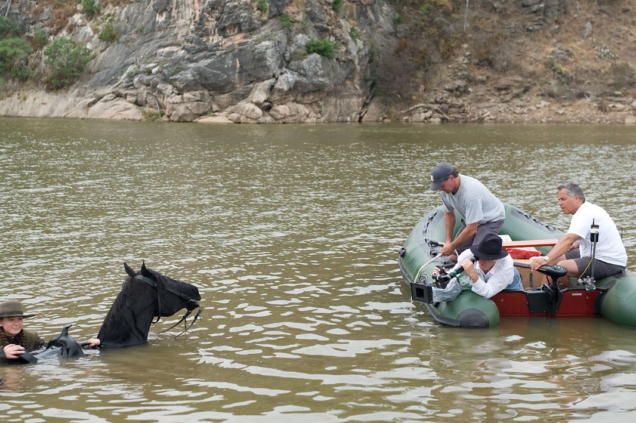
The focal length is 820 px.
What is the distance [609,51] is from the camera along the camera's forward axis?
55.4m

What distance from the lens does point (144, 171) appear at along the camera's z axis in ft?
78.1

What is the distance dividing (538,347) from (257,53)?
4044 cm

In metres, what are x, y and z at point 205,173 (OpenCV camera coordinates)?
(-3.24, -1.08, 23.42)

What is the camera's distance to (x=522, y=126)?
4667 centimetres

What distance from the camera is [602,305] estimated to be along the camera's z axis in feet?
32.6

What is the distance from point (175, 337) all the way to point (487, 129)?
37.1 meters

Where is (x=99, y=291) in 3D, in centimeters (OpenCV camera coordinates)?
(-291, 106, 1076)

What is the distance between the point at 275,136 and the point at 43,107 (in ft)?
69.3

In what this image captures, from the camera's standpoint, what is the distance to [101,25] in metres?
52.9

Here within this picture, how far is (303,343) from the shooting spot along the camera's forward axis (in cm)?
878

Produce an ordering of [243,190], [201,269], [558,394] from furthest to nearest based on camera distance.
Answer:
[243,190]
[201,269]
[558,394]

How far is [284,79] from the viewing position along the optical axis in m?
47.4

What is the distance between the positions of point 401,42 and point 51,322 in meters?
48.0

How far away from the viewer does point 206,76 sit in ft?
156

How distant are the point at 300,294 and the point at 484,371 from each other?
337cm

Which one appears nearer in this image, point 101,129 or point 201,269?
point 201,269

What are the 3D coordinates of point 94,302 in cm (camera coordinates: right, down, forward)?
(-283, 115, 1026)

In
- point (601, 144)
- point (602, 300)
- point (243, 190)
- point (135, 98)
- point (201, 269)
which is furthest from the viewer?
point (135, 98)

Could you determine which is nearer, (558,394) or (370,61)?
(558,394)

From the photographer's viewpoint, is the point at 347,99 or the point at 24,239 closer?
the point at 24,239

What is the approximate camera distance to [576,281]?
10.2m

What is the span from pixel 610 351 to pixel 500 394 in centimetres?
200
